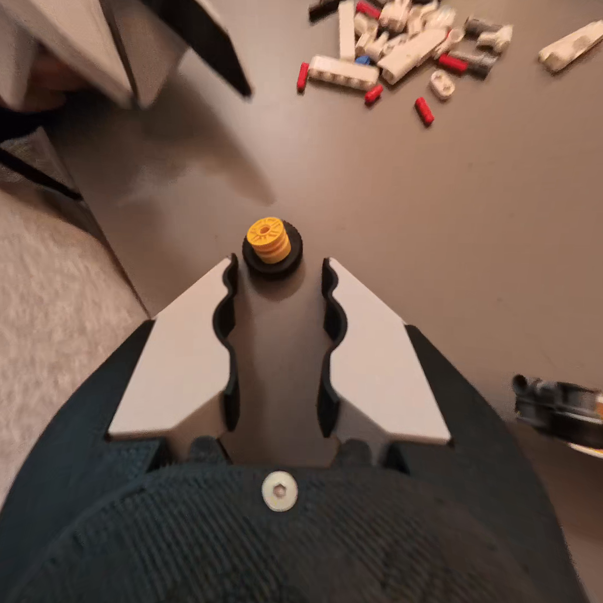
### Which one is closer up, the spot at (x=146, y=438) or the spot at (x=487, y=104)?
the spot at (x=146, y=438)

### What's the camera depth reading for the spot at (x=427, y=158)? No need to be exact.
0.16m

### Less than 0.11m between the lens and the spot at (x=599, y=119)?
no

